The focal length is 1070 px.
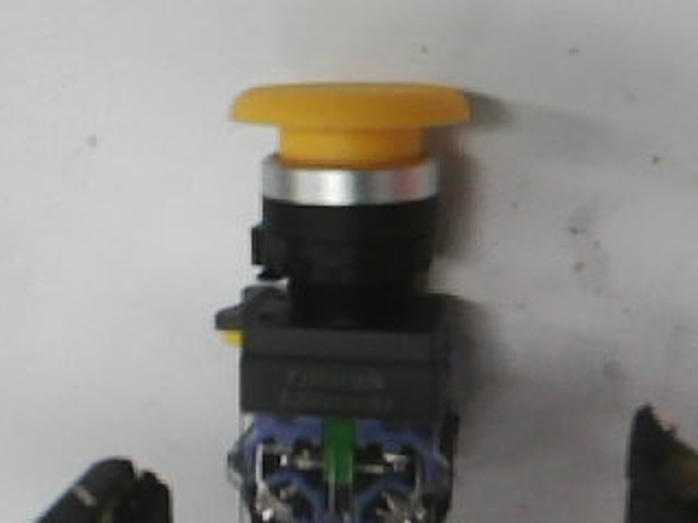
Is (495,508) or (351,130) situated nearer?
(351,130)

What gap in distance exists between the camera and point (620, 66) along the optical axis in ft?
0.60

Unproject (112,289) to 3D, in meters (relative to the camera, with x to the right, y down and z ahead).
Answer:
(-0.044, 0.005, 0.203)

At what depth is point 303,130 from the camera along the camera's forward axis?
0.16 m

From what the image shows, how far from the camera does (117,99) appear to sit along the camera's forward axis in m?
0.20

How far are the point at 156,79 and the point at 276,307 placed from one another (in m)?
0.05

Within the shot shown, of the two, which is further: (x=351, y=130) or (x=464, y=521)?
(x=464, y=521)

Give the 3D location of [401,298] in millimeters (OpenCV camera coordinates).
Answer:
(8, 6, 172)

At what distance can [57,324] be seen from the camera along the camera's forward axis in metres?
0.20

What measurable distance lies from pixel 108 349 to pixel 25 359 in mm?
17

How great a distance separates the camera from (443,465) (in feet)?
0.57

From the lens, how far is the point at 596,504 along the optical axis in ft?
0.65

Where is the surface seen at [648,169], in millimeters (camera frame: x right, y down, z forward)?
(52, -16, 186)

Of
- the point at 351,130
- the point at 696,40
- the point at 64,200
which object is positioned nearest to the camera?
the point at 351,130

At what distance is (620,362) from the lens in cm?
19.2

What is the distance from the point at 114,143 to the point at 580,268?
0.09 m

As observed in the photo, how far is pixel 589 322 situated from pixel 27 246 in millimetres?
105

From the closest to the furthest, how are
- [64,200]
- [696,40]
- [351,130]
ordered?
[351,130]
[696,40]
[64,200]

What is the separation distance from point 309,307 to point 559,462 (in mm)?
58

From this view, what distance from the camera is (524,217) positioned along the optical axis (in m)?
0.19

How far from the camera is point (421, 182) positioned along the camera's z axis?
167 millimetres
